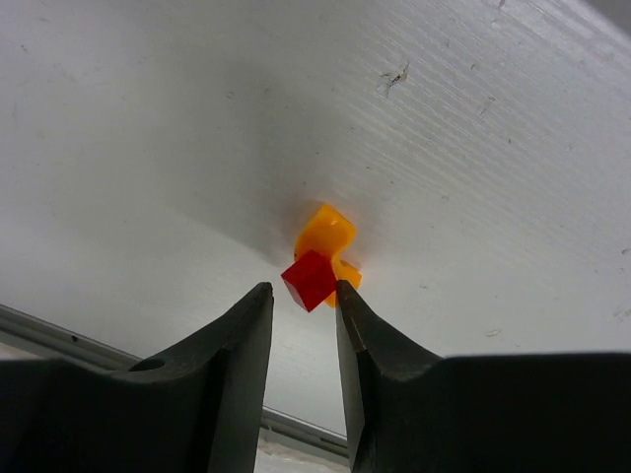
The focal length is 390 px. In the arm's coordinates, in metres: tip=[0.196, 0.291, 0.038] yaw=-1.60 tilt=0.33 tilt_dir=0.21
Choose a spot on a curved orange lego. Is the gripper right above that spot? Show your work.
Curved orange lego: pixel (327, 234)
Where the gripper would land: (303, 289)
Gap right in the picture: about 0.008 m
Gap up in the picture: about 0.020 m
Picture right, in the arm's axes = (cos(yaw), sin(yaw)) = (cos(-1.60), sin(-1.60)) = (-0.029, -1.000)
Picture up, in the arm's axes = (-sin(yaw), cos(yaw)) = (1.000, -0.029)
Move = gap right * picture right + gap up * picture up = 0.008 * (-0.029, -1.000) + 0.020 * (1.000, -0.029) = (0.020, -0.009) m
Goal = tip + move = (0.196, 0.291) + (0.020, -0.009) = (0.216, 0.282) m
Length of the move = sqrt(0.020^2 + (-0.009)^2) = 0.022 m
Lined up (within 0.02 m)? 0.022 >= 0.02, so no
